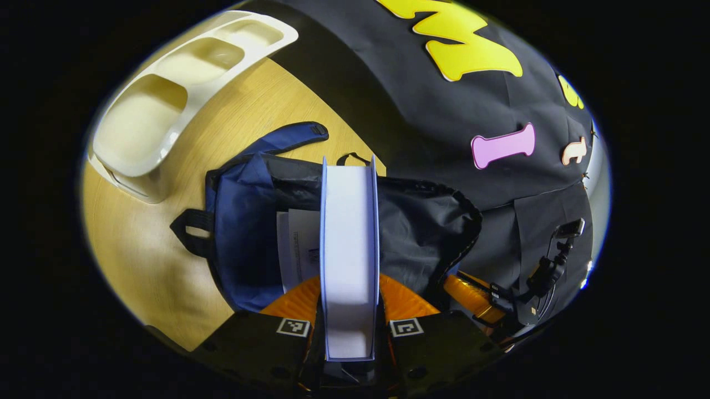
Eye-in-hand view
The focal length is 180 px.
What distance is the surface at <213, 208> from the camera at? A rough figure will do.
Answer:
16 cm.
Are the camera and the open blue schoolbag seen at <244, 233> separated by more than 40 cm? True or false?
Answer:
False.
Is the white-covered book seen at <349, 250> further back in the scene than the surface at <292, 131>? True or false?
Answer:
False.
